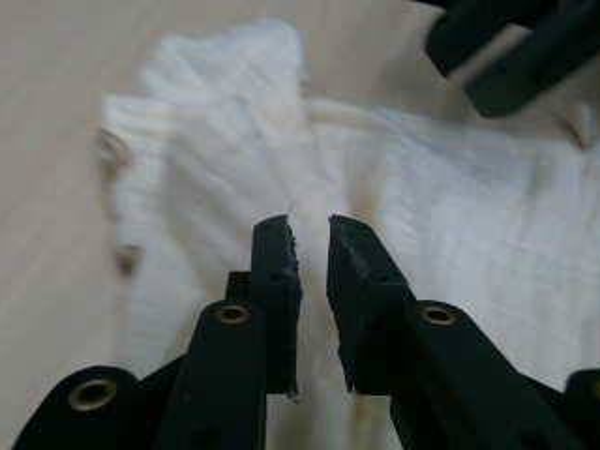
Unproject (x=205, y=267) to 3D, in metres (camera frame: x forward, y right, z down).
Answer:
(0.126, -0.030, 0.013)

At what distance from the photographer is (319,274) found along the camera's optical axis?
124mm

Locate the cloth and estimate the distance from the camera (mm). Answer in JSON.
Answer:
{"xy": [456, 216], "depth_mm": 164}

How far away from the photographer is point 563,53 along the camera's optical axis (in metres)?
0.132

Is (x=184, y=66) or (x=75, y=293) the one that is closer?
(x=75, y=293)

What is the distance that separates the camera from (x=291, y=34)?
0.573ft

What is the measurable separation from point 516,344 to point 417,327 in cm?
8.8

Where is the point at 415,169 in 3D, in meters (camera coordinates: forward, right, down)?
(0.174, 0.048, -0.023)

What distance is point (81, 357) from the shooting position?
12.5cm

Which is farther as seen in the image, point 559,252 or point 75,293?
point 559,252

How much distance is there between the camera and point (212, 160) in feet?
0.447

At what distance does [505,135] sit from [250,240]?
13.4 cm

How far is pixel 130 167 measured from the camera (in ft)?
0.521

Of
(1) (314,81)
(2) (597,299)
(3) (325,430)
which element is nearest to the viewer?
(3) (325,430)

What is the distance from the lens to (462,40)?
0.160m

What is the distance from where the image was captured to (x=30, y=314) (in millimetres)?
131

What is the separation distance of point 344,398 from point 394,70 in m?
0.166

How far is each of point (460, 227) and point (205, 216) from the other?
9.7 cm
